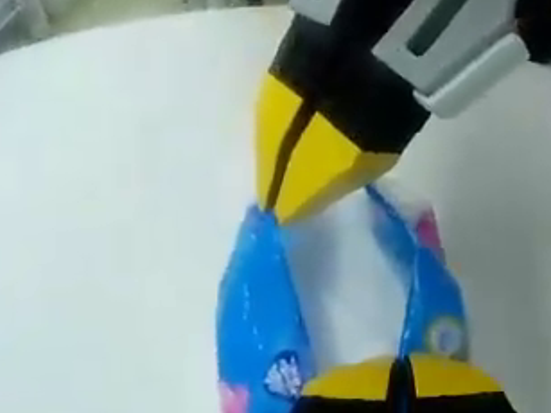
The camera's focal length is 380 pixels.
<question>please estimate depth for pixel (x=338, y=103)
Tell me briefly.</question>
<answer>101 mm from the camera.</answer>
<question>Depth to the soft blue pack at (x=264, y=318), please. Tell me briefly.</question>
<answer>Roughly 130 mm.</answer>
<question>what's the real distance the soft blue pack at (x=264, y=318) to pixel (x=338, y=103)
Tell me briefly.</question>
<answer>My estimate is 76 mm.</answer>
